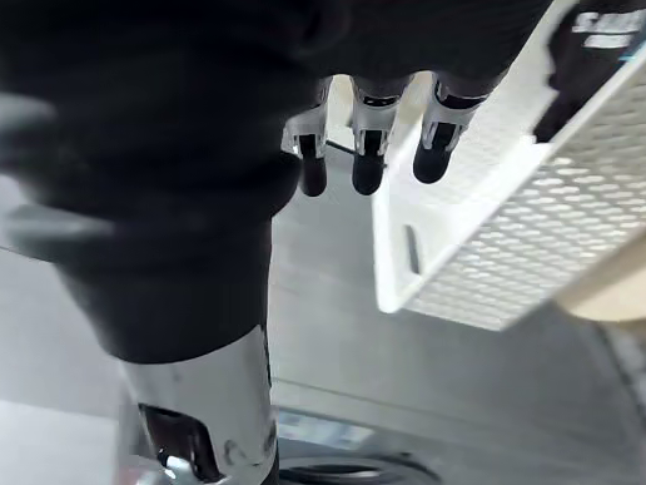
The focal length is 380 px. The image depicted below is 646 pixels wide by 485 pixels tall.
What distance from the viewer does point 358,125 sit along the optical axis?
0.148 meters

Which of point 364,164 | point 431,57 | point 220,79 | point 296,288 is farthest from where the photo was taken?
point 296,288

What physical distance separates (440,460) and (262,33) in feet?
1.754

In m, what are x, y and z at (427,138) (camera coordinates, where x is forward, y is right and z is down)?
(0.150, 0.040, -0.040)

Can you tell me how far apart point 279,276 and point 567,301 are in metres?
0.351

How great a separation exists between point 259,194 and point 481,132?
1.640ft

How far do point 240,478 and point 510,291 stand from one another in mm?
328

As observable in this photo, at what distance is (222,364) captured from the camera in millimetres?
67

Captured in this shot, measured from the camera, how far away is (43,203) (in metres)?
0.051

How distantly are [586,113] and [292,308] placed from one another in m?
0.378

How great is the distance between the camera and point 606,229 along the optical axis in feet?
0.980

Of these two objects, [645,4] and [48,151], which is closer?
[48,151]

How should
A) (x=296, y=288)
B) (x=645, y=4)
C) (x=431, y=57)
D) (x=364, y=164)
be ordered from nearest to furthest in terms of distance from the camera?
1. (x=431, y=57)
2. (x=364, y=164)
3. (x=645, y=4)
4. (x=296, y=288)

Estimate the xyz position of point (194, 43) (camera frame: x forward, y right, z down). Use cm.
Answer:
(4.3, -1.4, -2.1)

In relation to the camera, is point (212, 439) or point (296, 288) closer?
point (212, 439)

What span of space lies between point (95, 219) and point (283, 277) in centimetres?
49.5

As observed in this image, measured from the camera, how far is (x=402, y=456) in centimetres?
44.9

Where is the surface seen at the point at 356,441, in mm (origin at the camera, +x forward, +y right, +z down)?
(421, 39, 231)

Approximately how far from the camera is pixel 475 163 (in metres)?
0.514

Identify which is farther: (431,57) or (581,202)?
(581,202)

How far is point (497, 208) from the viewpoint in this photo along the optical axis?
28.4 cm

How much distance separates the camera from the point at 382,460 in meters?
0.454

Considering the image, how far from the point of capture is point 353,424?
1.385 ft
